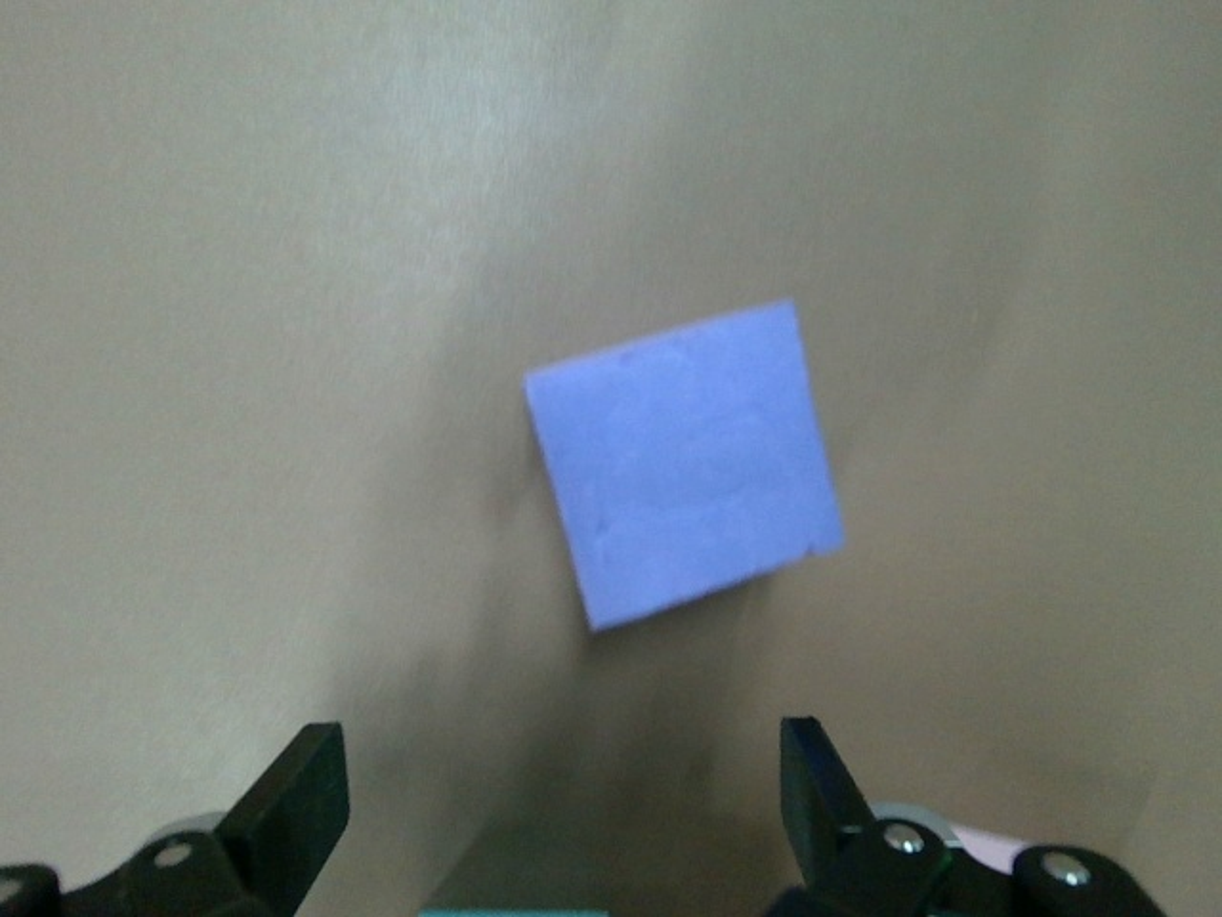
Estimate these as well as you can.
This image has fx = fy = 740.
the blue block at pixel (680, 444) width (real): 2.4 in.
